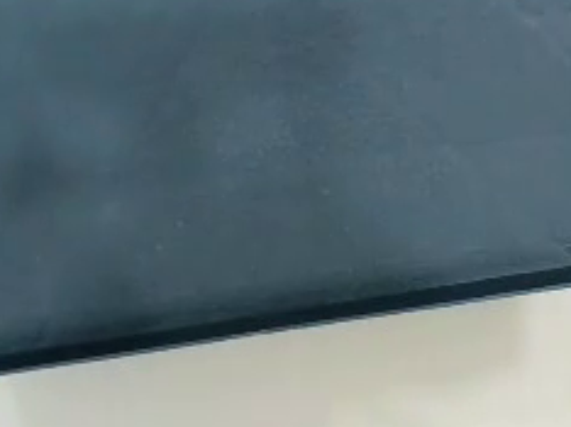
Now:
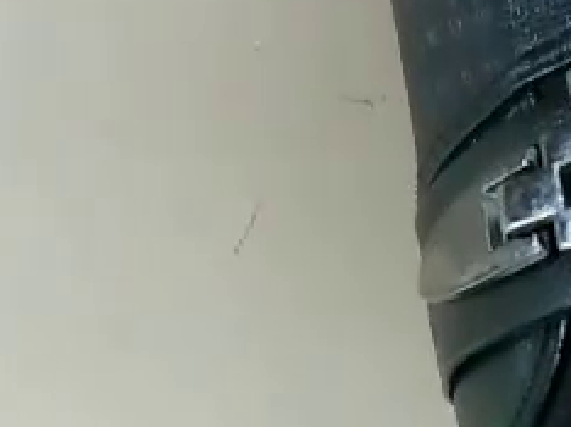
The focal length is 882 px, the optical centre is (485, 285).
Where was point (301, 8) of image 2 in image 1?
out of view
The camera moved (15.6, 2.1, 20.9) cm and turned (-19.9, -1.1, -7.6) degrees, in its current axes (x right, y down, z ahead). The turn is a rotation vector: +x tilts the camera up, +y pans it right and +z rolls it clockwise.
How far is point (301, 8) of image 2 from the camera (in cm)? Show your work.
Match in image 1: out of view, so can't triangulate
Depth by eye ≈ 14.4 cm
